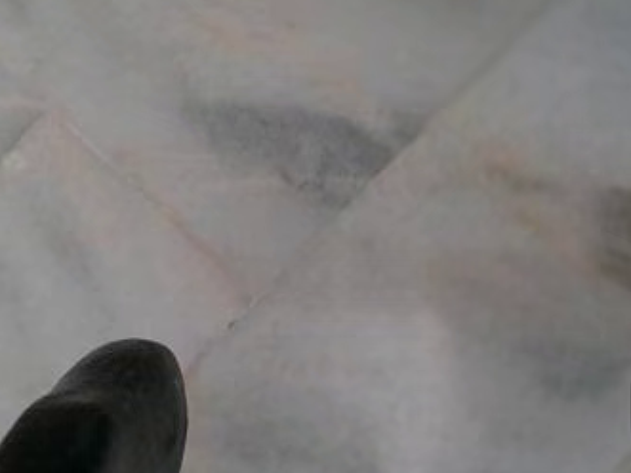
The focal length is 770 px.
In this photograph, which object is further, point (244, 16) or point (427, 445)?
point (244, 16)

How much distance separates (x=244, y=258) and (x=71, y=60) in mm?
262

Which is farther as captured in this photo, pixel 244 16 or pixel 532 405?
pixel 244 16

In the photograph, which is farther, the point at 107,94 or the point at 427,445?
the point at 107,94

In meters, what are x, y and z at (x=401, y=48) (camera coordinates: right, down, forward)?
(0.080, -0.174, 0.745)

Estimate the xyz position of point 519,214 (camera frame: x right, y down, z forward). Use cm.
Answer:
(18.2, -1.8, 69.8)

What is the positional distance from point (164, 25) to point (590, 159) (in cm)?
41.7

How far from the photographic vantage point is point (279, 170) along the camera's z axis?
716mm

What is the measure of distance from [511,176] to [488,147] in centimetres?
3.4

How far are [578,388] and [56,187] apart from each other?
1.647 feet

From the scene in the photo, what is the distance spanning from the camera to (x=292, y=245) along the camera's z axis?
2.285ft

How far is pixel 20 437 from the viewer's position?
0.245 ft

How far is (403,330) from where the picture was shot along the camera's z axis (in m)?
0.672

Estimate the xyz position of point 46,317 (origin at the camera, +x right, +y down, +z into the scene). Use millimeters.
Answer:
(-242, 73, 685)

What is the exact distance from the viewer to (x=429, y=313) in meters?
0.676

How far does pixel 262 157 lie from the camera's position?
72.0cm

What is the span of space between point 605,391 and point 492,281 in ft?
0.438

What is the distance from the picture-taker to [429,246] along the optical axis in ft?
2.272

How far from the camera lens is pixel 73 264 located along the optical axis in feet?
2.290

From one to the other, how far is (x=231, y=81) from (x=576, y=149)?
323mm

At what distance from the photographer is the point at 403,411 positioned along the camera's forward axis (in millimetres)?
653
